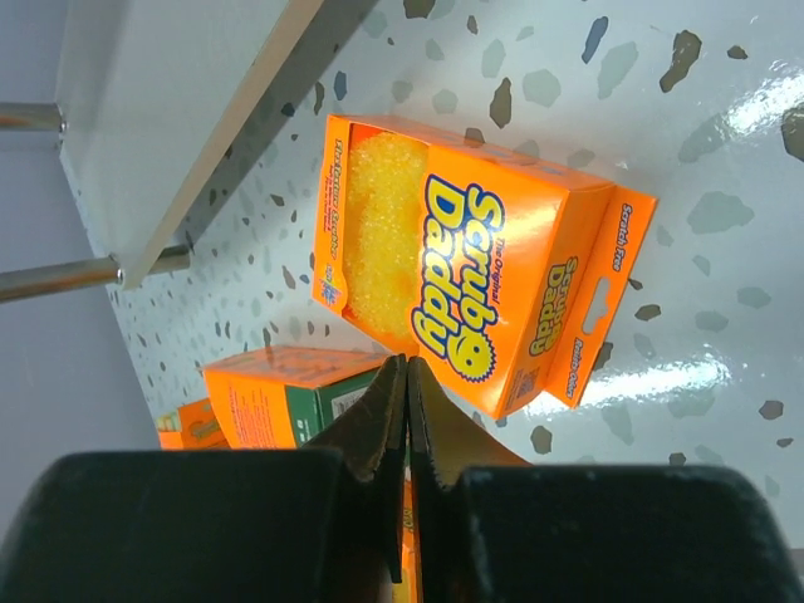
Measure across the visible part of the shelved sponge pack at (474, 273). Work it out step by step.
Actual size ~ 15.2 cm
Endpoints: (318, 221), (611, 319)
Size in the image = sqrt((611 - 318)**2 + (319 - 221)**2) = 309 px
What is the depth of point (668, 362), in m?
0.197
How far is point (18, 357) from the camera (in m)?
0.686
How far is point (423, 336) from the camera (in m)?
0.230
